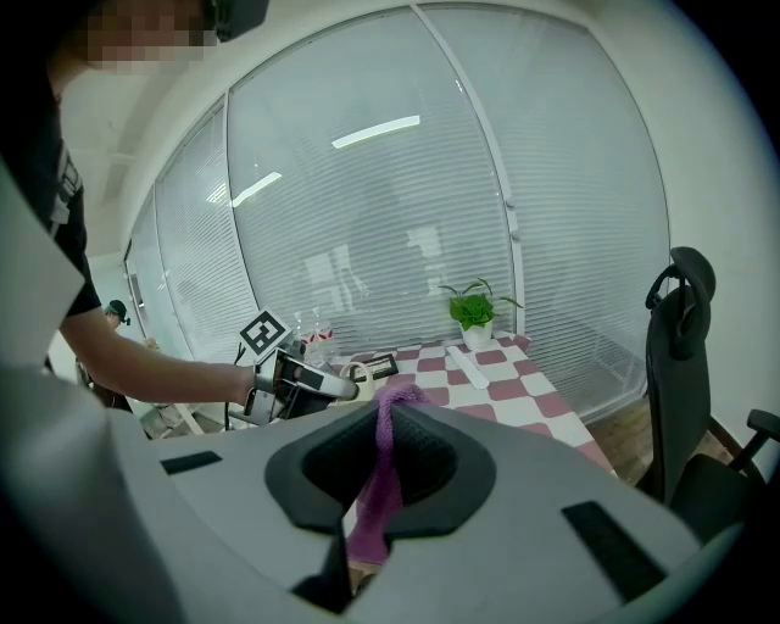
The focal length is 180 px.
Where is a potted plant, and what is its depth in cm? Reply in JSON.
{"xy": [472, 311], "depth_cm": 52.7}
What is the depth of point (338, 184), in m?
0.58
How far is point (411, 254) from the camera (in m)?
0.62
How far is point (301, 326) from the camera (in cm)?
64.7
